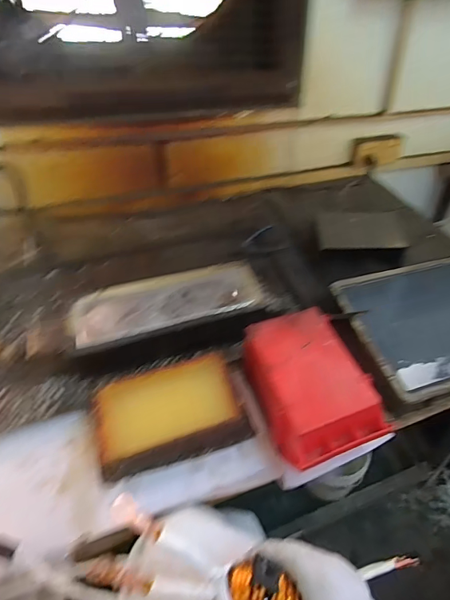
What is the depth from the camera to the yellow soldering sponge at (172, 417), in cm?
61.8
